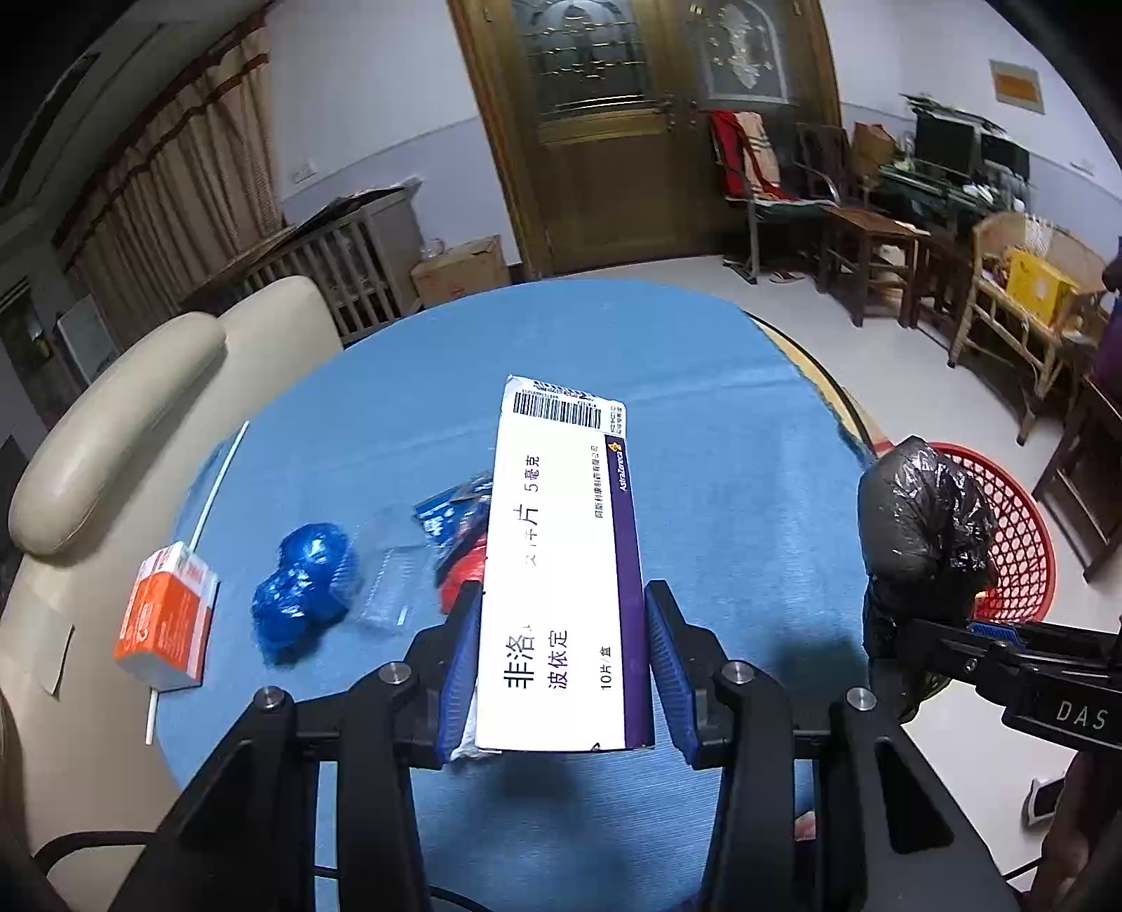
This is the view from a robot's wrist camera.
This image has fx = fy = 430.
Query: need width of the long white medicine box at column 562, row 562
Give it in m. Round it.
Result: 0.04 meters.
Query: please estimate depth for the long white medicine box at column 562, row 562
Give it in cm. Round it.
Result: 12 centimeters.
